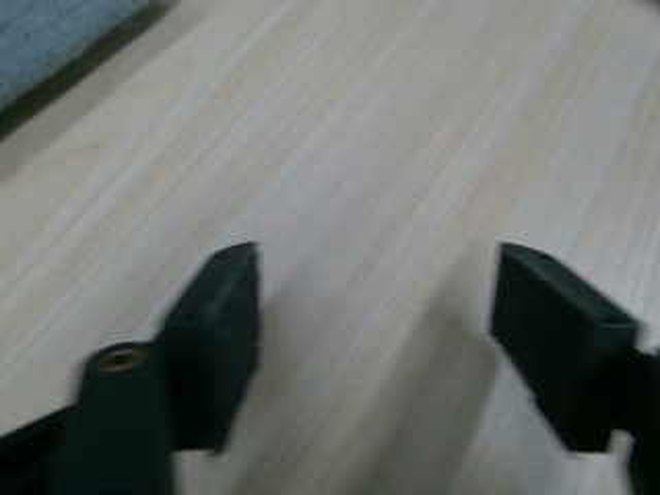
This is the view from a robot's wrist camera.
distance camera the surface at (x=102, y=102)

Around 141 mm.

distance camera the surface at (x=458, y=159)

Around 134 mm.

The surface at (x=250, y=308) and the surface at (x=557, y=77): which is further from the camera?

The surface at (x=557, y=77).

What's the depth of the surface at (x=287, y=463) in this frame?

Around 98 mm.

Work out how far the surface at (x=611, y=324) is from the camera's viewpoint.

Around 65 mm.

